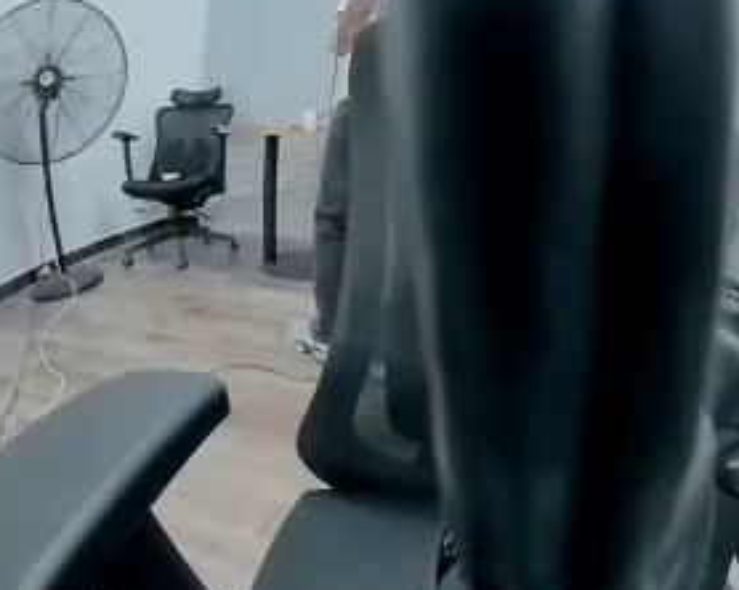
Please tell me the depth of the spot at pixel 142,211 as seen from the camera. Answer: Maybe 315.8 cm.
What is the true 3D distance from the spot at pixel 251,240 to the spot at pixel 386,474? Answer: About 283.1 cm.
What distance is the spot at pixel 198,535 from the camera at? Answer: The camera is 79.3 cm from the spot at pixel 198,535.
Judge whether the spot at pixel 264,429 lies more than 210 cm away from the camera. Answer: No
